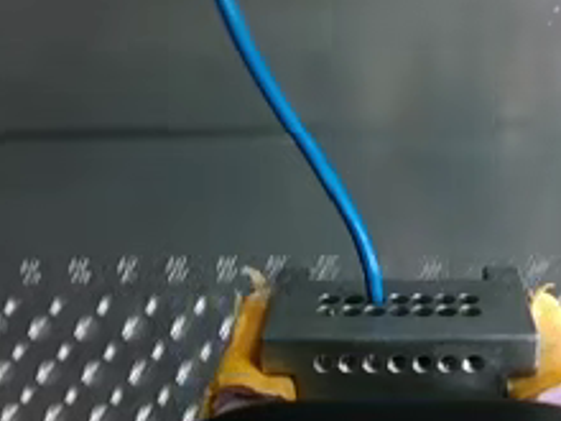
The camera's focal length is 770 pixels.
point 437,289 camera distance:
13cm
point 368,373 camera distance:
12cm
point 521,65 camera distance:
26cm
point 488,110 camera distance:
27cm
